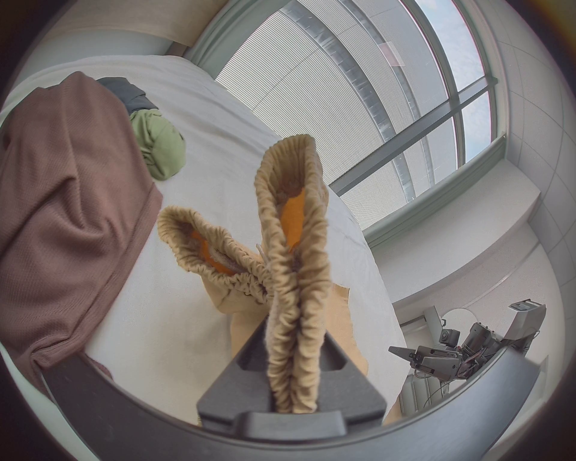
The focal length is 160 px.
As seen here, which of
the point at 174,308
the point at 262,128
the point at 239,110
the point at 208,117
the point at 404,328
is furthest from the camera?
the point at 404,328

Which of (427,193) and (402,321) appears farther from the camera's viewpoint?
(402,321)

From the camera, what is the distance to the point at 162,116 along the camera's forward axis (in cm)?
22.2

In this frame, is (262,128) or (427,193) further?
(427,193)

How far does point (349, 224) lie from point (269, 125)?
930 mm

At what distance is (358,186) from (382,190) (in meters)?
0.29

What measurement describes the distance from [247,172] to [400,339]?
3.709 feet

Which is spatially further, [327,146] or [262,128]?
[327,146]

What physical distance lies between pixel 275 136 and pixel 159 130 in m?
0.81

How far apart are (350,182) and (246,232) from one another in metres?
1.34

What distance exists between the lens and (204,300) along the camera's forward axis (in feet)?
0.52

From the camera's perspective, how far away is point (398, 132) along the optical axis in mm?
1091

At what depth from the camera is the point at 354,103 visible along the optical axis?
917 millimetres

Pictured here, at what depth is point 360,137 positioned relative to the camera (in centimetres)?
113.5

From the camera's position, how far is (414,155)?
3.797 feet

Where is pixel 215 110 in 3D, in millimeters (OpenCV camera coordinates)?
(-243, -405, 413)

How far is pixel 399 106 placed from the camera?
906 mm

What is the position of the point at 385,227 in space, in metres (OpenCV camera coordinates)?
(1.150, -0.041, 1.667)

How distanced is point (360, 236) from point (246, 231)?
1.14 meters

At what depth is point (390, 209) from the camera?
1.62m

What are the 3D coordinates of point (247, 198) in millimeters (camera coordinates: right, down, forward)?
(-84, -68, 318)

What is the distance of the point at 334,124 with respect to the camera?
1.05m

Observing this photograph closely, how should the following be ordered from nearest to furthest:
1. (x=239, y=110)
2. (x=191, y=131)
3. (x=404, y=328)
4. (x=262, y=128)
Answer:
(x=191, y=131), (x=239, y=110), (x=262, y=128), (x=404, y=328)
